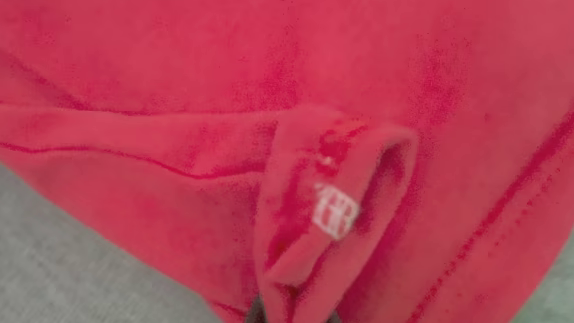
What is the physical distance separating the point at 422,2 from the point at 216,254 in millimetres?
74

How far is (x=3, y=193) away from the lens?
128mm

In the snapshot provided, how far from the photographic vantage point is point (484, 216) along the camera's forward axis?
106mm

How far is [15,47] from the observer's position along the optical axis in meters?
0.126

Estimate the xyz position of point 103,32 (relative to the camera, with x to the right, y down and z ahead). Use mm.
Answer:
(-46, -32, 125)

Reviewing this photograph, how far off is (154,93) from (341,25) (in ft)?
0.154

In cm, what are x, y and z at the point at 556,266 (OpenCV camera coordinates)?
(6.0, 2.3, 10.9)

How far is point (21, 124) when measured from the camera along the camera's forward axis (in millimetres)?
118

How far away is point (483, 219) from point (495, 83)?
0.030 meters

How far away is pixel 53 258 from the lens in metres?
0.122

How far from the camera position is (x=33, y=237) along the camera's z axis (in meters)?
0.124

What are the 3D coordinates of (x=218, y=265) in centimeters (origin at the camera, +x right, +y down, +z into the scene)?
(-1.5, 2.3, 10.8)

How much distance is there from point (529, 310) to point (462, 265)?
0.065 feet

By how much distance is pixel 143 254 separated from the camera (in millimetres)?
112

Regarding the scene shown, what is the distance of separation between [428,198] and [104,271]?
7.9cm

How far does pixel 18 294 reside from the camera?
122 millimetres

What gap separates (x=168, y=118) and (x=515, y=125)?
77mm

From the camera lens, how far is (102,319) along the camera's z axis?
11.7 centimetres
